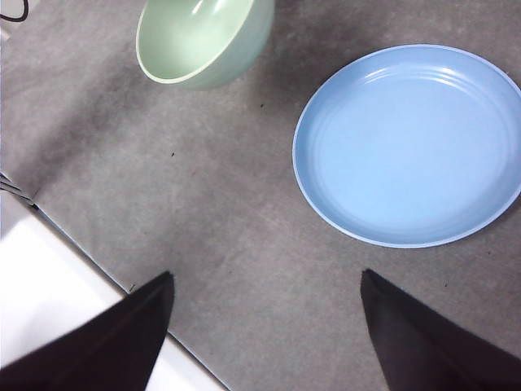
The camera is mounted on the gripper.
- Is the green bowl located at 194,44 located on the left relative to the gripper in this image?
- Yes
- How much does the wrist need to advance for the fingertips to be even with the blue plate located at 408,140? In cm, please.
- About 24.0 centimeters
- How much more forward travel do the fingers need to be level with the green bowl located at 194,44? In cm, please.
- About 30.4 centimeters
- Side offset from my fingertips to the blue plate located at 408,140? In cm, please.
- Right 13.4 centimeters
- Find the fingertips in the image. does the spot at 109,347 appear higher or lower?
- Lower
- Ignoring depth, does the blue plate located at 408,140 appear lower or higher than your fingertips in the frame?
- Higher
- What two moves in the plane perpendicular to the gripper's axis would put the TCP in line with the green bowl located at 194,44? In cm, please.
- Left 7.5 centimeters and up 7.9 centimeters
